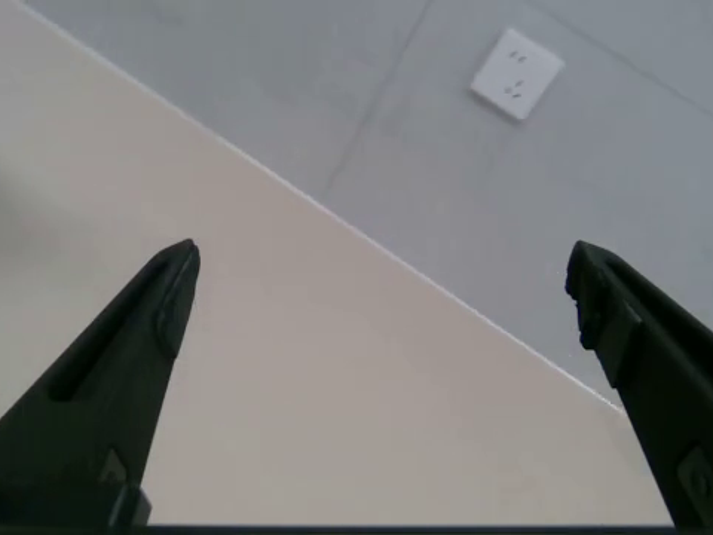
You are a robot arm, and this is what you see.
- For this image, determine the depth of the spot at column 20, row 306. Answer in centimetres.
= 34.9
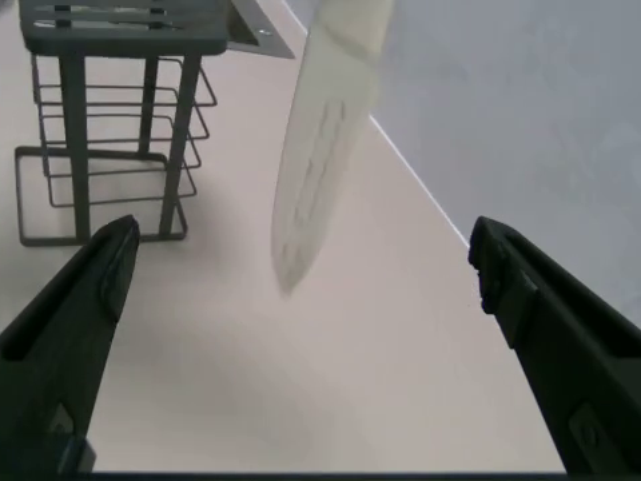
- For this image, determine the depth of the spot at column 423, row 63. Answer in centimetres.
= 61.8
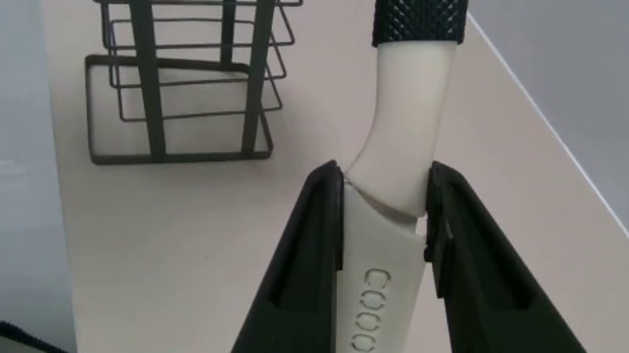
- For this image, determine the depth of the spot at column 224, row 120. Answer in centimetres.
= 37.7
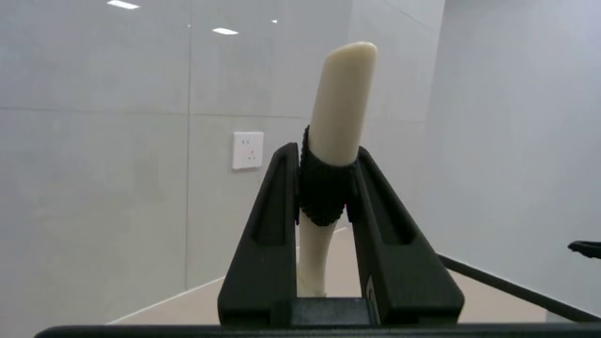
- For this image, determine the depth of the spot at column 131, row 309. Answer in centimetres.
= 59.4
